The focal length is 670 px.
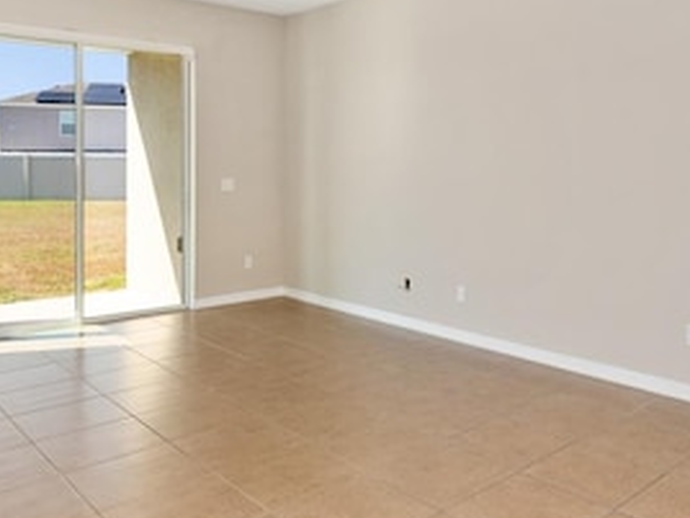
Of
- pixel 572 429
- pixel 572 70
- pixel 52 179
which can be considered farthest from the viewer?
pixel 52 179

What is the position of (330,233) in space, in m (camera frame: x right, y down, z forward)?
(-0.08, -0.30, 6.80)

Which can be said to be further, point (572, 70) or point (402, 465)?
point (572, 70)

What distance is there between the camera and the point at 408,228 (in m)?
5.85

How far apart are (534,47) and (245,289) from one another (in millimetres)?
4020

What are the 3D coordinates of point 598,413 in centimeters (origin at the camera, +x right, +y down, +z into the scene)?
(146, 86, 377)

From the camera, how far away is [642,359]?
4084 millimetres

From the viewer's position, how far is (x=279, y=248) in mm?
7442

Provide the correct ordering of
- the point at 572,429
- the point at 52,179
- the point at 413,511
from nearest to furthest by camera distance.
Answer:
the point at 413,511, the point at 572,429, the point at 52,179

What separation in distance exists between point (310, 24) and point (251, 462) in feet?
15.4

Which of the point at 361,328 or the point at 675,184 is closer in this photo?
the point at 675,184

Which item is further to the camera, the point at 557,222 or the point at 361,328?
the point at 361,328

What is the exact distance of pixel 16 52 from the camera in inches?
228

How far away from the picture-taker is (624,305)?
13.6 feet

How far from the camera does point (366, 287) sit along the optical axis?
21.0ft

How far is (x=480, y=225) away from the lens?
514 cm

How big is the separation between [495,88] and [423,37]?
963mm

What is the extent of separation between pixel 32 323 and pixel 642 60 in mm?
5295

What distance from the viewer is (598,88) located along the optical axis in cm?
409

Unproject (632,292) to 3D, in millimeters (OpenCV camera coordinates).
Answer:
(1850, 209, 4093)

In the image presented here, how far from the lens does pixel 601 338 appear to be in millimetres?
4320

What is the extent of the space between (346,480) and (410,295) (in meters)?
2.84

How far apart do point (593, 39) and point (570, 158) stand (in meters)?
0.82
